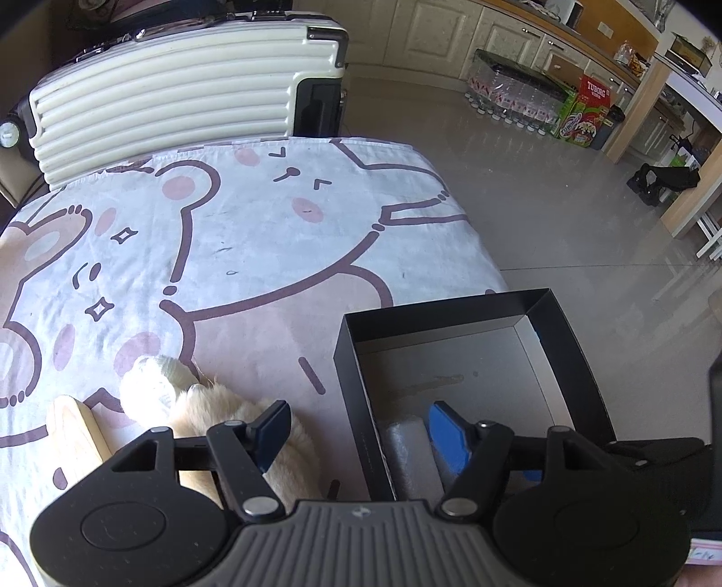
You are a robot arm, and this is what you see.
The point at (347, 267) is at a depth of 0.330 m.
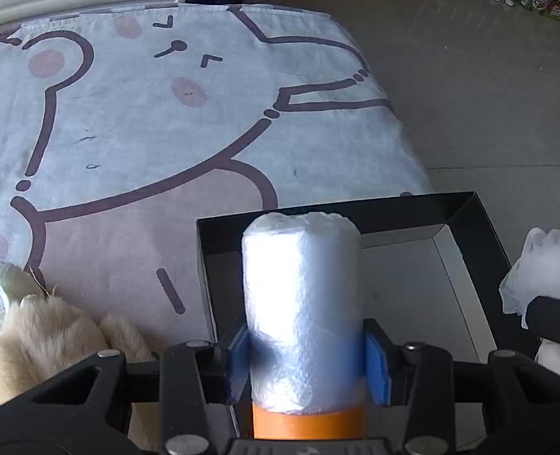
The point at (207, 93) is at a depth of 0.369 m.
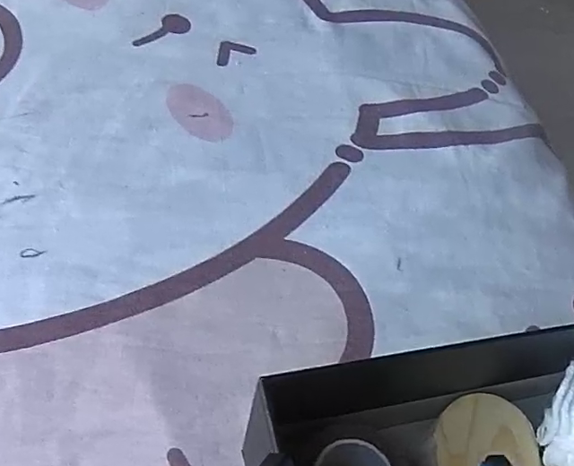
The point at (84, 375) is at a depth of 0.259 m.
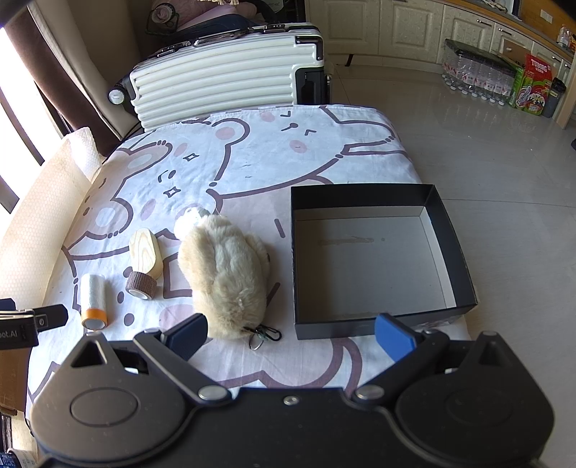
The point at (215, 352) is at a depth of 0.296 m.
